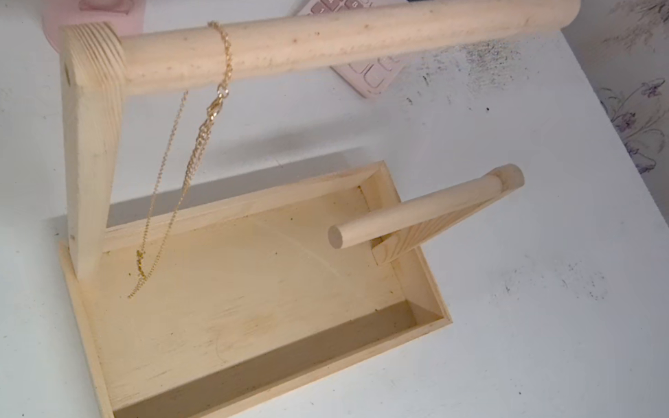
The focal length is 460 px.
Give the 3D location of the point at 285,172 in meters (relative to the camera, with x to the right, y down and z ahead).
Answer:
(-0.050, -0.032, 0.453)

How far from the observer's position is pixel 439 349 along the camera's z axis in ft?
1.528

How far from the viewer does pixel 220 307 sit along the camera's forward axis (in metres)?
0.368

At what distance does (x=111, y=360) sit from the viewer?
0.309 m

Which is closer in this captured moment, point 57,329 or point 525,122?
point 57,329

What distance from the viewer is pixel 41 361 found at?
28.5 cm

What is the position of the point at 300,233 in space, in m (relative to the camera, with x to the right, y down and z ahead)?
(-0.034, 0.021, 0.433)

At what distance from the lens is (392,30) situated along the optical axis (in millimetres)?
200

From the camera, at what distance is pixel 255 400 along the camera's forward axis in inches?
12.65

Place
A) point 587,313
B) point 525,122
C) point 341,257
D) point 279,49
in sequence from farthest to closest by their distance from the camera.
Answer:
1. point 525,122
2. point 587,313
3. point 341,257
4. point 279,49

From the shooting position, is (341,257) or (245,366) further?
(341,257)

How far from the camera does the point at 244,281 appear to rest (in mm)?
387

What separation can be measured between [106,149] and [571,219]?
57.5 cm

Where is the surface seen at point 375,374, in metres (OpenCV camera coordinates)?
(0.032, 0.138, 0.422)

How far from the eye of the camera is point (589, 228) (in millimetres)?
629

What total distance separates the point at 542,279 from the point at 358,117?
0.252 metres

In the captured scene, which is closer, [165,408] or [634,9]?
[165,408]

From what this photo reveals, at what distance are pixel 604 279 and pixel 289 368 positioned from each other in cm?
39.7

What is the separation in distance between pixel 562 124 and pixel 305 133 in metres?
0.354

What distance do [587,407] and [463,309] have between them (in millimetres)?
154

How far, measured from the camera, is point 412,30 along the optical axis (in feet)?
0.678

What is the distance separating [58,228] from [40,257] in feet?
0.088

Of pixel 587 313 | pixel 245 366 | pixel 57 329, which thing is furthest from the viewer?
pixel 587 313
